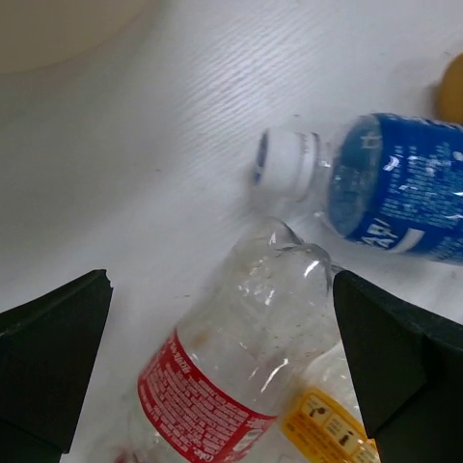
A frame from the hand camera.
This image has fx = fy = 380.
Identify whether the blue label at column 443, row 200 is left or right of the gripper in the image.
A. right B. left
A.
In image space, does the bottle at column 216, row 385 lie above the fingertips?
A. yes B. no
B.
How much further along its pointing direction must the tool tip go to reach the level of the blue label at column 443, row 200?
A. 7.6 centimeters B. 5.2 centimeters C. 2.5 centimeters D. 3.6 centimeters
C.
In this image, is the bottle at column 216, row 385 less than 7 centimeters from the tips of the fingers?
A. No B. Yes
B.
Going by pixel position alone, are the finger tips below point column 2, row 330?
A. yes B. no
B.
